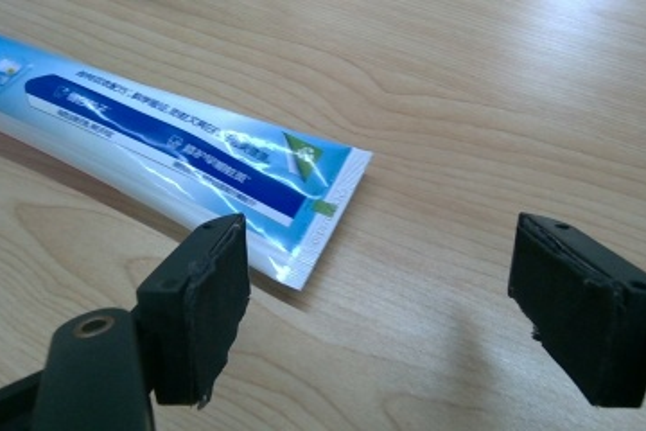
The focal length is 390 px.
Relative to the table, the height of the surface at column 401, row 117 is 0.0 cm.
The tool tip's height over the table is 2.8 cm.
